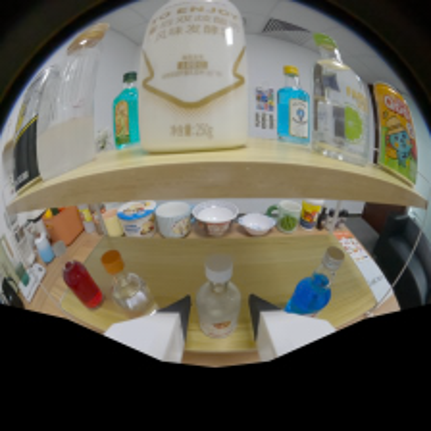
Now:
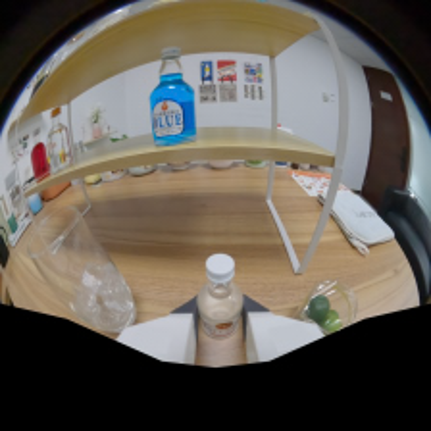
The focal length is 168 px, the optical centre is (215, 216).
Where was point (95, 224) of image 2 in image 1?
hidden
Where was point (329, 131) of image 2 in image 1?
hidden
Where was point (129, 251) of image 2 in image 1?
hidden
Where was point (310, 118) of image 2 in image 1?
hidden
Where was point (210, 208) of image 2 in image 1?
hidden
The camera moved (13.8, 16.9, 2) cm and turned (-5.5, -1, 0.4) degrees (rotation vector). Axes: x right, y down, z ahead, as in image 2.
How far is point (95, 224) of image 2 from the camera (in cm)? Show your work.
Same point in image 1: hidden, so can't triangulate
Depth ≈ 31.4 cm
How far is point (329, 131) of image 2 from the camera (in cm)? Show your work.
Same point in image 1: hidden, so can't triangulate
Depth ≈ 159.8 cm
